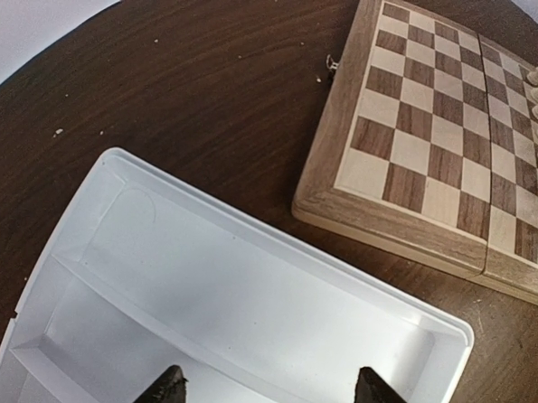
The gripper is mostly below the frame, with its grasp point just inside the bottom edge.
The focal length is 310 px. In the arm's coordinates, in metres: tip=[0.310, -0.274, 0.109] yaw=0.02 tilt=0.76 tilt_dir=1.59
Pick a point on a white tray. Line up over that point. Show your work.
White tray: pixel (154, 277)
Where the gripper would land: (271, 357)
Error right in the picture ≈ -0.080 m
Error up in the picture ≈ 0.051 m
Picture right, in the arm's axes = (cos(yaw), sin(yaw)) = (cos(0.02), sin(0.02)) = (1.000, 0.020)
Picture up, in the arm's axes = (-sin(yaw), cos(yaw)) = (-0.020, 1.000)
Move = error right × picture right + error up × picture up = -0.080 × (1.000, 0.020) + 0.051 × (-0.020, 1.000) = (-0.081, 0.049) m
New position = tip + move = (0.310, -0.274) + (-0.081, 0.049) = (0.229, -0.225) m
Length of the move = √((-0.081)² + 0.049²) = 0.095 m
Already lined up (within 0.02 m)? 0.095 ≥ 0.02, so no
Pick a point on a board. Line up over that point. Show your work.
Board: pixel (423, 169)
Where the gripper would land: (271, 357)
Error right in the picture ≈ 0.108 m
Error up in the picture ≈ 0.123 m
Picture right, in the arm's axes = (cos(yaw), sin(yaw)) = (cos(0.02), sin(0.02)) = (1.000, 0.020)
Picture up, in the arm's axes = (-sin(yaw), cos(yaw)) = (-0.020, 1.000)
Move = error right × picture right + error up × picture up = 0.108 × (1.000, 0.020) + 0.123 × (-0.020, 1.000) = (0.106, 0.125) m
New position = tip + move = (0.310, -0.274) + (0.106, 0.125) = (0.416, -0.149) m
Length of the move = √(0.106² + 0.125²) = 0.164 m
Already lined up (within 0.02 m)? 0.164 ≥ 0.02, so no
